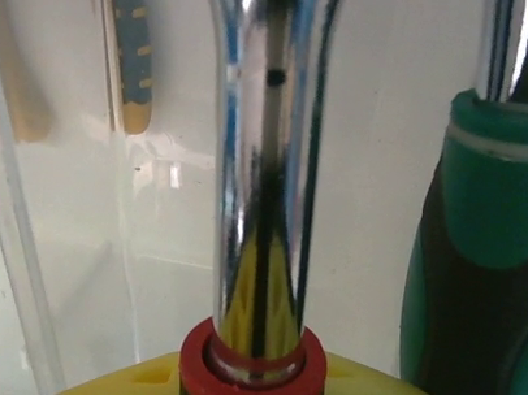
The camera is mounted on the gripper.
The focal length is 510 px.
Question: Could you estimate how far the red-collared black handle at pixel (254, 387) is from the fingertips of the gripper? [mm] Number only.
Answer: 34

